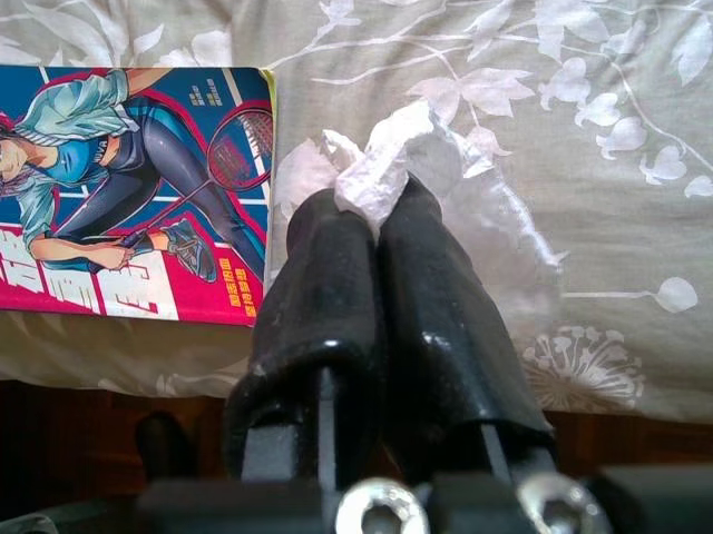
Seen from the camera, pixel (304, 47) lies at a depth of 25.0 centimetres.
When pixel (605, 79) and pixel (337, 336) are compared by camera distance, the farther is pixel (605, 79).
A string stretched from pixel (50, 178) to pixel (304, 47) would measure 16.3 centimetres.
